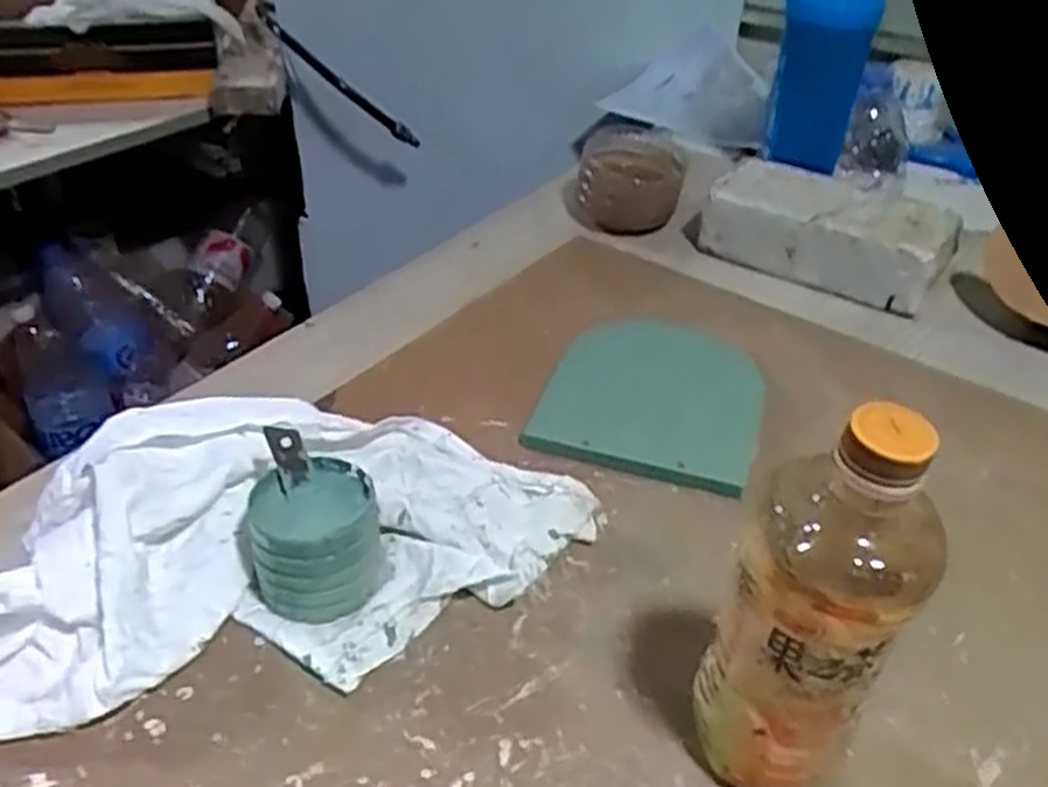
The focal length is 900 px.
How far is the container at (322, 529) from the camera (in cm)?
47.8
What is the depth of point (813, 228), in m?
0.759
